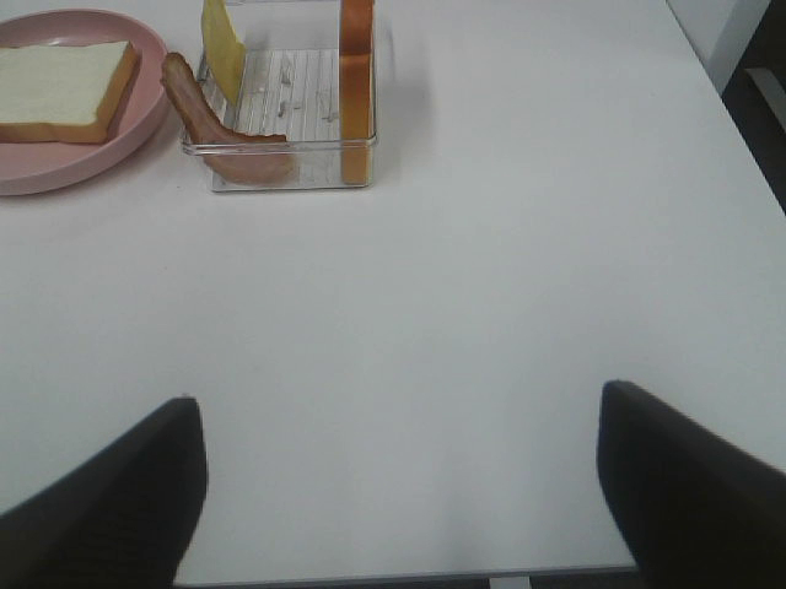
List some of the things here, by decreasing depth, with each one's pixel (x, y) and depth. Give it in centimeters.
- yellow object: [225, 53], 50.3 cm
- white bread slice: [48, 92], 47.8 cm
- pink plate: [38, 167], 46.5 cm
- white bread slice: [356, 16], 37.2 cm

